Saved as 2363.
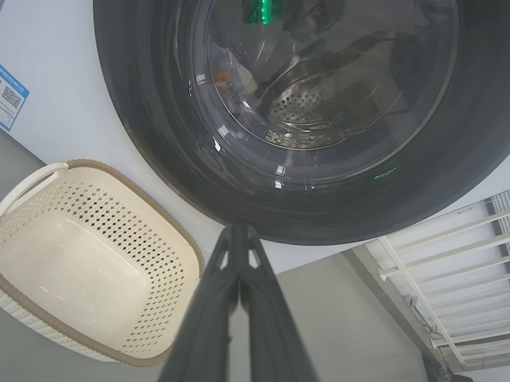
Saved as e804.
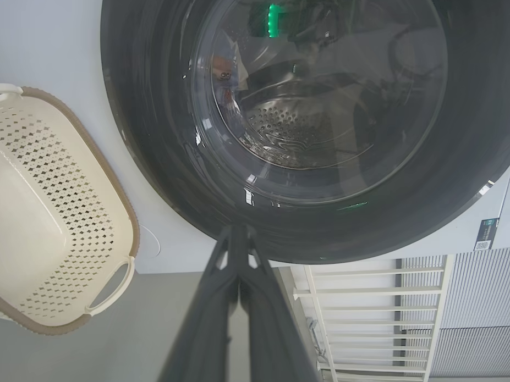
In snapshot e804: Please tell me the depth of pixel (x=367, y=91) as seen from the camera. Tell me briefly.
About 31.8 cm.
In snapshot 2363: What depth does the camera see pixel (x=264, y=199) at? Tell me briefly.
Depth: 38.6 cm.
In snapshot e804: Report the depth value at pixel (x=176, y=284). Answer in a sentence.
The camera is 73.6 cm from pixel (x=176, y=284).
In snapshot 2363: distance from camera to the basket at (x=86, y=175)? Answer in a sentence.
Its depth is about 39.9 cm.
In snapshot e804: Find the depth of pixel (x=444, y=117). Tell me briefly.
Somewhere near 29.5 cm.
